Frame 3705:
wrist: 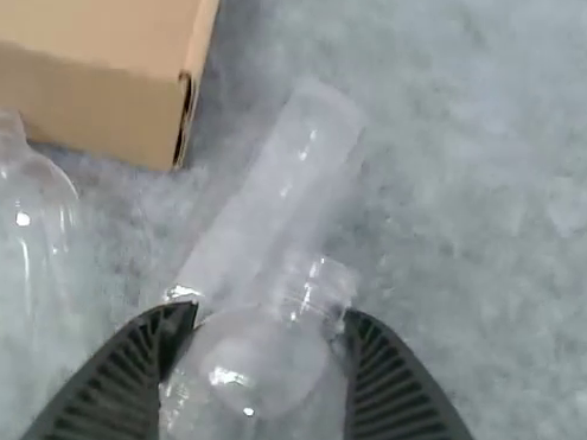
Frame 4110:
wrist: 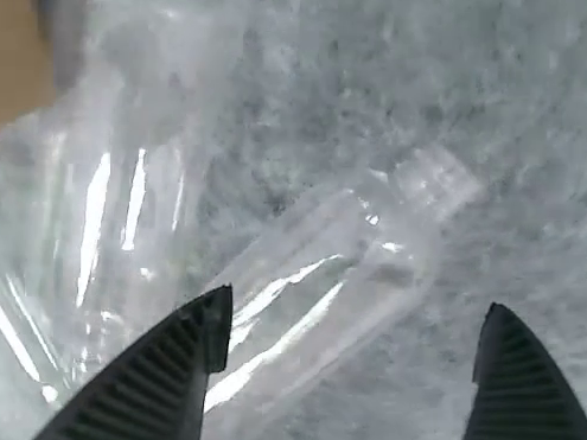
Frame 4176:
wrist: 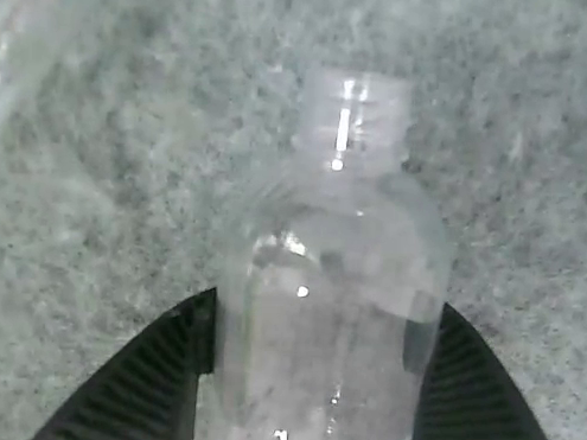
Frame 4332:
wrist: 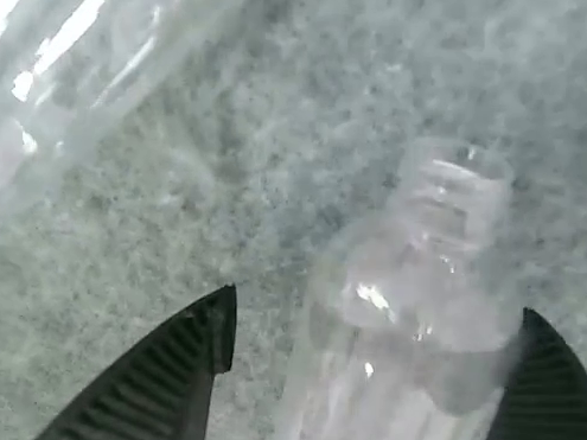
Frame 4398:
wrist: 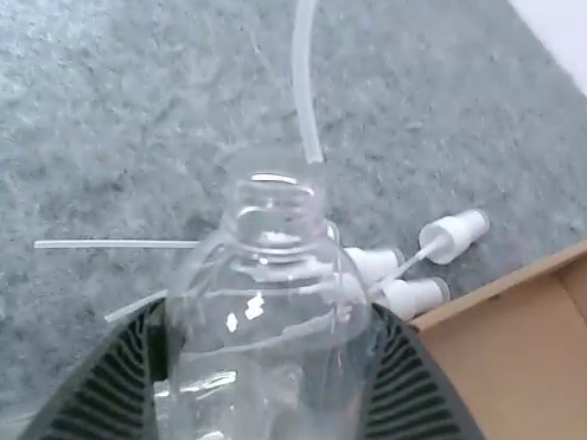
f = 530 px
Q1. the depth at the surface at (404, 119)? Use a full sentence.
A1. The depth of the surface at (404, 119) is 35.3 cm.

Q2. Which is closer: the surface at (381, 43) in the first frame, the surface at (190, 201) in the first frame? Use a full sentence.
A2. When the surface at (381, 43) in the first frame and the surface at (190, 201) in the first frame are compared by distance to the camera, the closer is the surface at (190, 201) in the first frame.

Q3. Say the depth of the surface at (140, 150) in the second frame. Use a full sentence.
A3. The surface at (140, 150) in the second frame appears at a camera distance of 16.0 cm.

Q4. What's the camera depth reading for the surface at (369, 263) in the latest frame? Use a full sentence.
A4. The camera depth at the surface at (369, 263) in the latest frame is 27.8 cm.

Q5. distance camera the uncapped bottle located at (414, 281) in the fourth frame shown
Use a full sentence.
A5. The uncapped bottle located at (414, 281) in the fourth frame shown is at a depth of 12.4 cm.

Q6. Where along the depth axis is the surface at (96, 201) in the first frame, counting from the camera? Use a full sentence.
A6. The distance between the lens and the surface at (96, 201) in the first frame is 18.1 cm.

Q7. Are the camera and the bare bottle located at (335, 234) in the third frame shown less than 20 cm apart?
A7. Yes.

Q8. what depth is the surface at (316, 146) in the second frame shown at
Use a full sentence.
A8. The distance between the lens and the surface at (316, 146) in the second frame shown is 16.0 cm.

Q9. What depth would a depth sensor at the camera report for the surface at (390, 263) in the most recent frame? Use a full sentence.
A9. Measured from the camera, the surface at (390, 263) in the most recent frame is 28.6 cm away.

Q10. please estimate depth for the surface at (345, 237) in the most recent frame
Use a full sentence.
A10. Seen from the camera, the surface at (345, 237) in the most recent frame lies at a depth of 29.8 cm.

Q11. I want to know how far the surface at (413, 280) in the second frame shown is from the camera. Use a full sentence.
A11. The estimated depth of the surface at (413, 280) in the second frame shown from the camera is 17.6 cm.

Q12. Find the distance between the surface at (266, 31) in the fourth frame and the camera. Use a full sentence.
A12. In camera coordinates, the surface at (266, 31) in the fourth frame has a depth of 11.5 cm.

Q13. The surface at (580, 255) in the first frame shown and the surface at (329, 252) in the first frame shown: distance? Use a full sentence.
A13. Between the surface at (580, 255) in the first frame shown and the surface at (329, 252) in the first frame shown, the distance is 11.0 cm.

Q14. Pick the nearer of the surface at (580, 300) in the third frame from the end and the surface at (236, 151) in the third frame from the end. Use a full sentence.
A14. Of the surface at (236, 151) in the third frame from the end and the surface at (580, 300) in the third frame from the end, the one nearer the lens is the surface at (236, 151) in the third frame from the end.

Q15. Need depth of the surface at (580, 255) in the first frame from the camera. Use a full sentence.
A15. From the lens, the surface at (580, 255) in the first frame is about 22.3 cm away.

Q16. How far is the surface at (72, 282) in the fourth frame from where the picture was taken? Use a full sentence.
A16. The image puts the surface at (72, 282) in the fourth frame at a depth of 15.0 cm.

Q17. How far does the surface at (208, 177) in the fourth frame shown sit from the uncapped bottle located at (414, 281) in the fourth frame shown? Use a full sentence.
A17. The segment joining the uncapped bottle located at (414, 281) in the fourth frame shown and the surface at (208, 177) in the fourth frame shown has a length of 5.6 cm.

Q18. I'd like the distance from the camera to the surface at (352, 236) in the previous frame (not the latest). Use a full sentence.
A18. Seen from the camera, the surface at (352, 236) in the previous frame (not the latest) lies at a depth of 13.1 cm.

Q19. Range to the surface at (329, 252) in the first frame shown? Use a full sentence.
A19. The distance between the camera and the surface at (329, 252) in the first frame shown comes out to 19.4 cm.

